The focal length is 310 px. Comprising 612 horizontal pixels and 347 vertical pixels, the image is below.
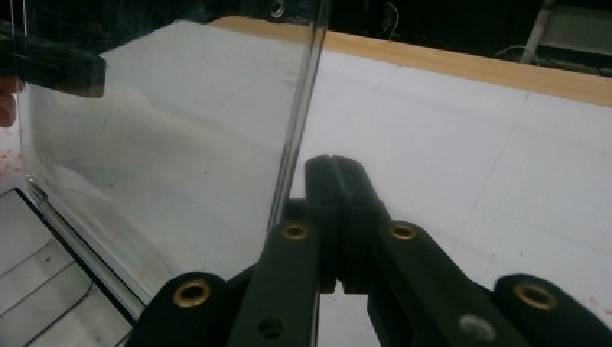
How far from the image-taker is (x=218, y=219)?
8.08 inches

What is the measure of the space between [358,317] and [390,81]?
0.771ft

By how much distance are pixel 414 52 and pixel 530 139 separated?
0.20 metres

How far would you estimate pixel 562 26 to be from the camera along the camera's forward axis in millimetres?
1159

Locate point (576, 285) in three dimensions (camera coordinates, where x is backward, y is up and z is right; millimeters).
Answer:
(-152, -55, 132)

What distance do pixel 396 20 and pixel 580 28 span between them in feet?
2.27

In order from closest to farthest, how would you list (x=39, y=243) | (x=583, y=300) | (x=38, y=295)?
(x=583, y=300) → (x=38, y=295) → (x=39, y=243)

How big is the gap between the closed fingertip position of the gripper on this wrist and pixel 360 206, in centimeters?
3.4

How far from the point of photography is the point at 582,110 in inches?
9.82

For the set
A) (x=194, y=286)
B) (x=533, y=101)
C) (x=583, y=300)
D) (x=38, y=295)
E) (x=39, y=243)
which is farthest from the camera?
(x=533, y=101)

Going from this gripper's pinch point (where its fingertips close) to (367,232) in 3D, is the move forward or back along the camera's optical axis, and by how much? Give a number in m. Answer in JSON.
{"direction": "back", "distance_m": 0.035}

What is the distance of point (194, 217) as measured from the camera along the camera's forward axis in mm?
208

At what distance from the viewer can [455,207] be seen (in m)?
0.19

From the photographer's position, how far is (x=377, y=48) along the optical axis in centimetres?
39.9

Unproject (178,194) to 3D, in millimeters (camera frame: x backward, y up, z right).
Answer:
(-226, -15, -92)

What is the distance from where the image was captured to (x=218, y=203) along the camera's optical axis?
215 millimetres

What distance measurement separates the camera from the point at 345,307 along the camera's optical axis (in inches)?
6.10

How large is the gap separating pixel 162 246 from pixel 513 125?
10.65 inches

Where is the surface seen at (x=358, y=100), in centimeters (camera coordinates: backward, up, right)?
(-29.3, 6.8, 5.0)

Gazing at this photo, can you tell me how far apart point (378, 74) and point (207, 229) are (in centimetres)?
23.1

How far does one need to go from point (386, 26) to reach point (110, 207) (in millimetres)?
1575

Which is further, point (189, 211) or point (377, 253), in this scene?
point (189, 211)

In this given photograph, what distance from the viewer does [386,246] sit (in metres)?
0.07

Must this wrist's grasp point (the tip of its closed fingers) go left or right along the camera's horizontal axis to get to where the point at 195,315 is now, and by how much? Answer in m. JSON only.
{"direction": "left", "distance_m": 0.027}

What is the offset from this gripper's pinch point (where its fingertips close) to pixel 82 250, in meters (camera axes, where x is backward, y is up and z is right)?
(-0.030, -0.029, -0.110)

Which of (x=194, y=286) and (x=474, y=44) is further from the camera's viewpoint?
(x=474, y=44)

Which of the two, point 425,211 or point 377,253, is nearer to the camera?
point 377,253
